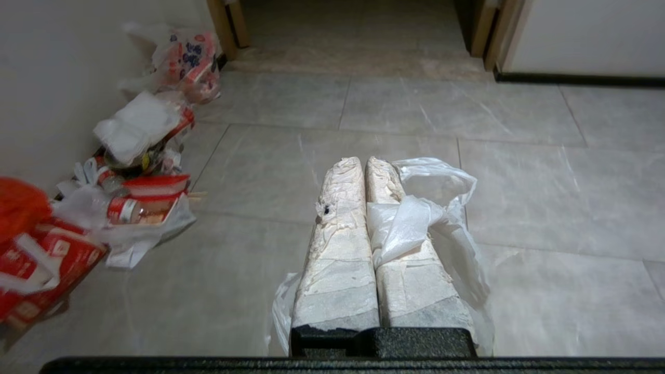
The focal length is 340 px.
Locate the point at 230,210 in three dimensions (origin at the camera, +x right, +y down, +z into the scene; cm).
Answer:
(-29.9, 6.3, 97.7)

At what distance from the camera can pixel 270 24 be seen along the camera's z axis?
5.999 feet

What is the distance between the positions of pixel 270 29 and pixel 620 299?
1.793 m

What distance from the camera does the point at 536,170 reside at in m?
1.020

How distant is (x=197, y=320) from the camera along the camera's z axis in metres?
0.768

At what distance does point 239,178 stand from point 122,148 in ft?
1.165

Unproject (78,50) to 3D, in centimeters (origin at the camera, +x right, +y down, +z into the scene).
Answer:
(-77.9, -42.3, 101.9)

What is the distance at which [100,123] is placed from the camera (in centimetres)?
104.6

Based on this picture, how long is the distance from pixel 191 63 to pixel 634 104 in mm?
1634

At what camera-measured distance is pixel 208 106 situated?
1336 millimetres

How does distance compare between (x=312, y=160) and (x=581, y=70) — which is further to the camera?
(x=581, y=70)

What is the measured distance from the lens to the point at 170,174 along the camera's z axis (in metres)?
1.048

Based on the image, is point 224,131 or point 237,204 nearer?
point 237,204

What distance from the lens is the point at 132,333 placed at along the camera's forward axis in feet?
2.477

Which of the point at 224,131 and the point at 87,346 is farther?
the point at 224,131

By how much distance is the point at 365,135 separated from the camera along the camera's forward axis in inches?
45.89

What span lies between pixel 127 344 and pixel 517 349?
83.9 cm
